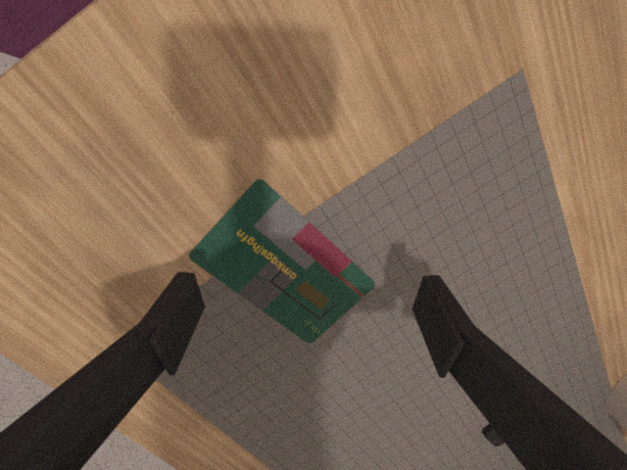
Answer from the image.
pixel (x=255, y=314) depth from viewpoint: 143 mm
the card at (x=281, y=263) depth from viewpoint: 134 mm
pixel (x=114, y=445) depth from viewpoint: 1183 mm
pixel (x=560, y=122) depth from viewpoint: 128 mm
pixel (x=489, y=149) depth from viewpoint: 128 mm
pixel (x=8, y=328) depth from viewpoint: 129 mm
